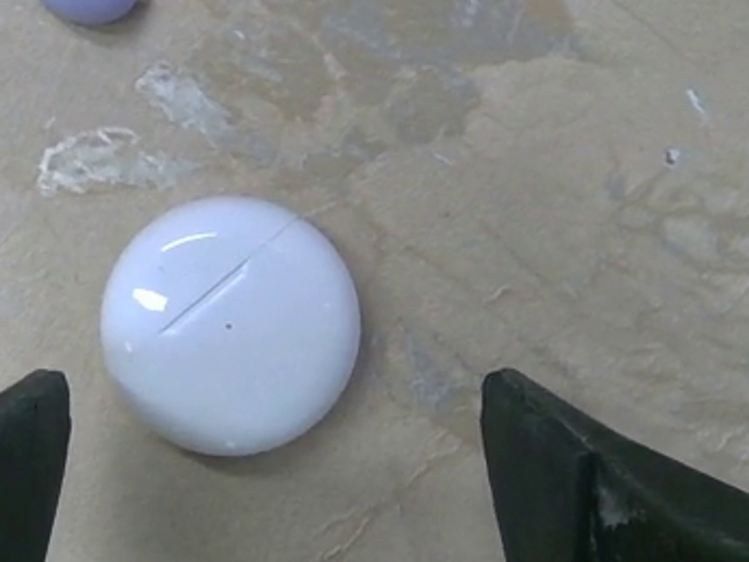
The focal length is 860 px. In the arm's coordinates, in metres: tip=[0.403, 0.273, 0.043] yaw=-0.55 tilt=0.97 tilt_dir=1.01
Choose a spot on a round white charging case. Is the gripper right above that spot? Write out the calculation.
Round white charging case: at (231, 302)
Going straight down, the gripper lands at: (273, 387)
Gap right in the image ≈ -0.007 m
Gap up in the image ≈ 0.016 m
Image right, in the arm's axes = (cos(yaw), sin(yaw)) = (cos(-0.55), sin(-0.55)) = (0.853, -0.523)
Image up, in the arm's axes = (-sin(yaw), cos(yaw)) = (0.523, 0.853)
Move = gap right · image right + gap up · image up = -0.007 · (0.853, -0.523) + 0.016 · (0.523, 0.853) = (0.002, 0.017) m
Goal = tip + move = (0.403, 0.273) + (0.002, 0.017) = (0.405, 0.290) m
Distance to move = √(0.002² + 0.017²) = 0.017 m
Lined up (within 0.02 m)? 0.017 < 0.02, so yes
